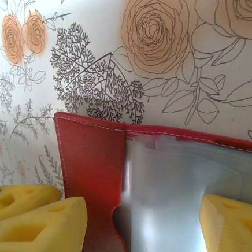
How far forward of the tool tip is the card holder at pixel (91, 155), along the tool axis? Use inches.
Approx. 1.6 in.
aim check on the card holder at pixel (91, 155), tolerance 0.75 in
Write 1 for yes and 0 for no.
0
